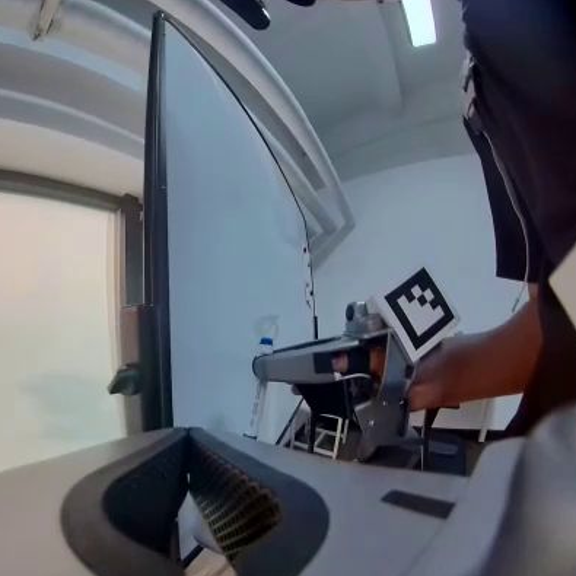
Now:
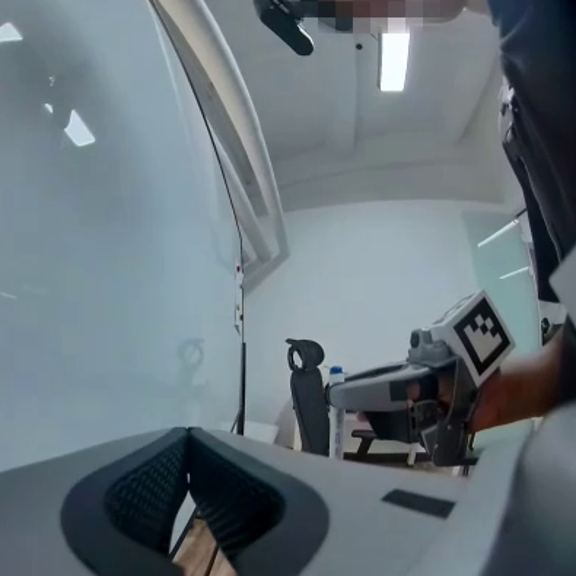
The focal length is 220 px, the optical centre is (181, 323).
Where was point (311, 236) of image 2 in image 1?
[374, 203]
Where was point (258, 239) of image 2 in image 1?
[321, 212]
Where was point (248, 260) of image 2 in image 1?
[314, 234]
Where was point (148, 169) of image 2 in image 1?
[244, 211]
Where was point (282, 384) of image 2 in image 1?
hidden
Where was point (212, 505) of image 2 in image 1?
on the gripper
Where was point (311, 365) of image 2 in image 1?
hidden
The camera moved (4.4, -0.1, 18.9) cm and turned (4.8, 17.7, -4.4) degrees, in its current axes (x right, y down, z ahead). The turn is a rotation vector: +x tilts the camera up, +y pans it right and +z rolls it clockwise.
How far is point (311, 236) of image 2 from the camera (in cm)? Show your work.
Same point in image 1: (374, 203)
Lens distortion: too large to triangulate
Estimated depth ≈ 193.2 cm
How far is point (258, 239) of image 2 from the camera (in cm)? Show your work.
Same point in image 1: (321, 212)
Lens distortion: too large to triangulate
Estimated depth ≈ 177.7 cm
